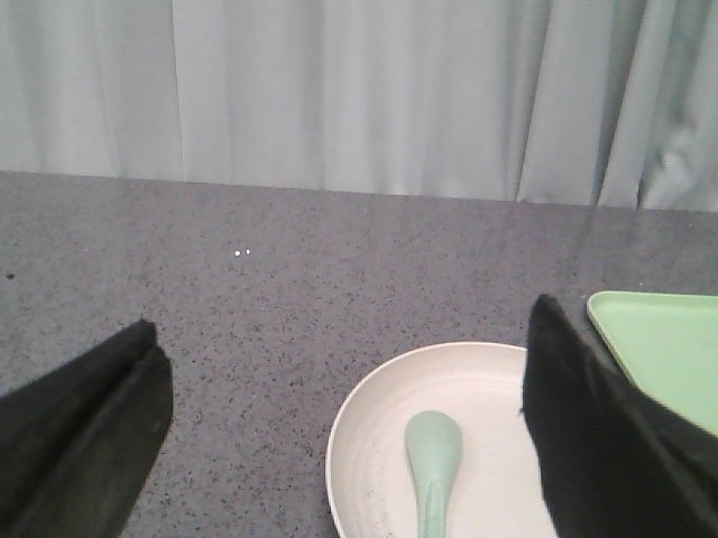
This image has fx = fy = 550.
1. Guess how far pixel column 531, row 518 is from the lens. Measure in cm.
32.5 cm
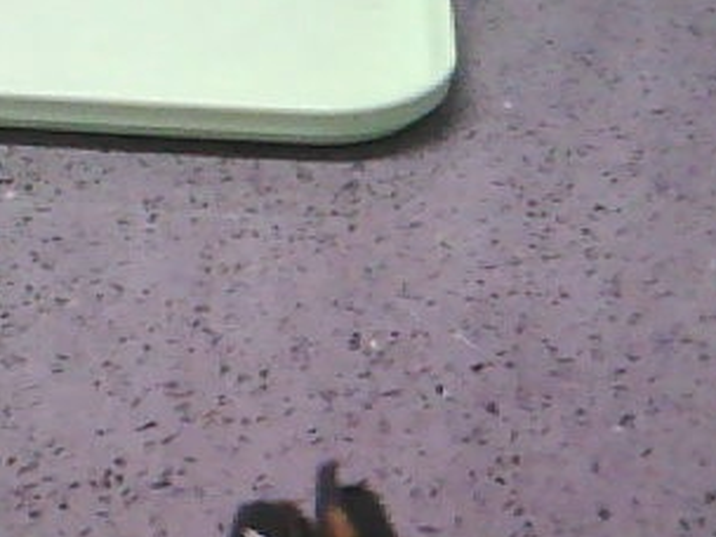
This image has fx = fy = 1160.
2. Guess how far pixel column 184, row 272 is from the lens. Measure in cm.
23.8 cm
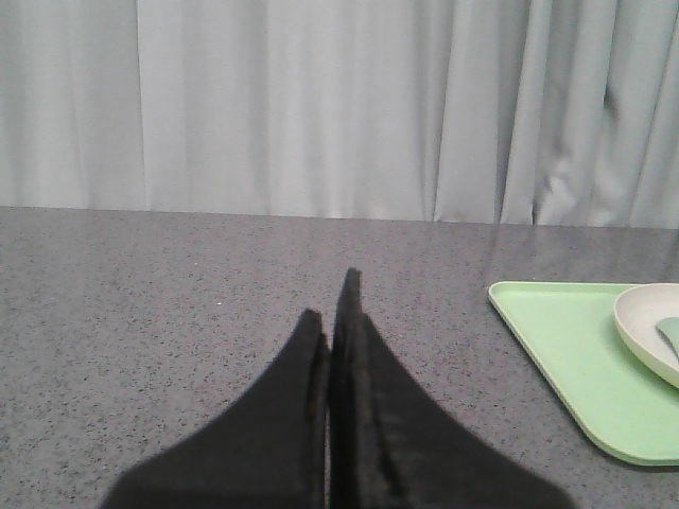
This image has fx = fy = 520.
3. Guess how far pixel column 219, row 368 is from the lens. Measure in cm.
44.2 cm
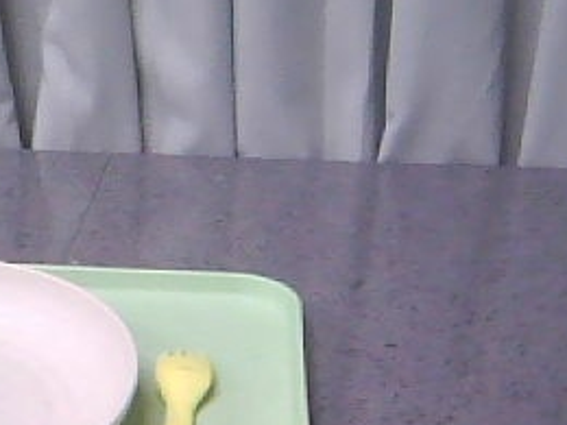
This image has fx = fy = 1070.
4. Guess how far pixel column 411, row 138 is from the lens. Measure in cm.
78.7 cm
